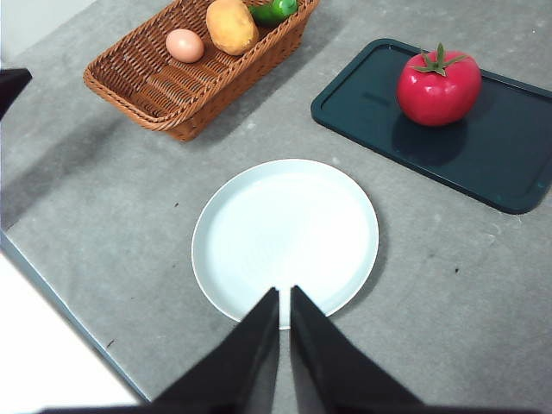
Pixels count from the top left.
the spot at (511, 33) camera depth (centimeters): 49.4
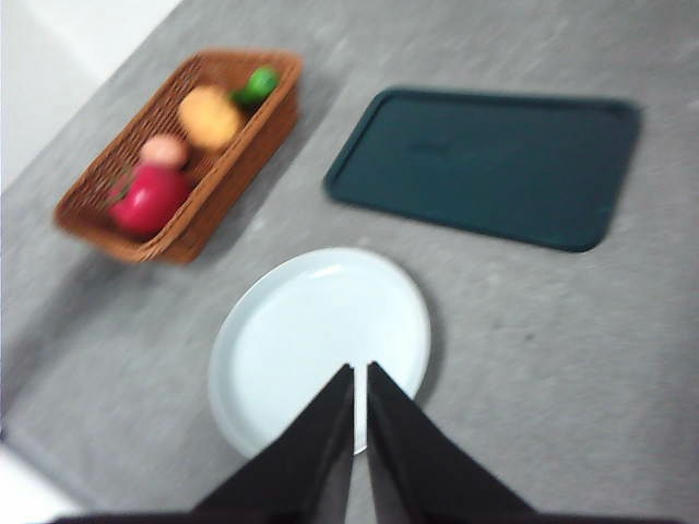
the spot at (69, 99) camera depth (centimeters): 79.4
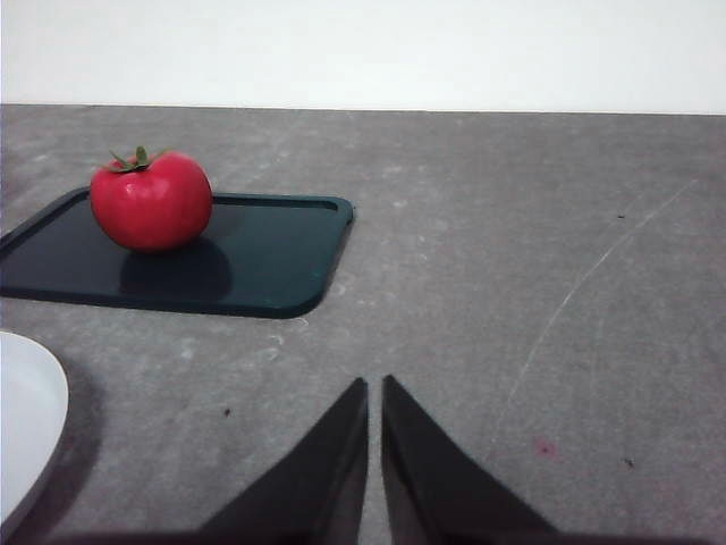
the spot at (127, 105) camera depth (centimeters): 72.9
